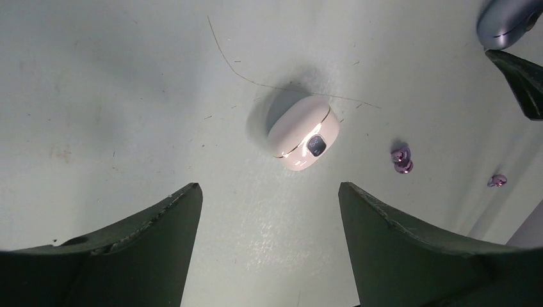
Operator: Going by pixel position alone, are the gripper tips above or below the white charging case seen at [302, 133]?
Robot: Below.
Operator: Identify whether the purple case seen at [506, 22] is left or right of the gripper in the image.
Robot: Right.
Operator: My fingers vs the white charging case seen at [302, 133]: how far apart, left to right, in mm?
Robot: Right: 21 mm.
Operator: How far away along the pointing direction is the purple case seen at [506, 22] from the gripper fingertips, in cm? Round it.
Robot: 16 cm.
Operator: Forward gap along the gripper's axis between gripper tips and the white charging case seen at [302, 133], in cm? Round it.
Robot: 5 cm.
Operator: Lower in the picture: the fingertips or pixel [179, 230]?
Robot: Pixel [179, 230].
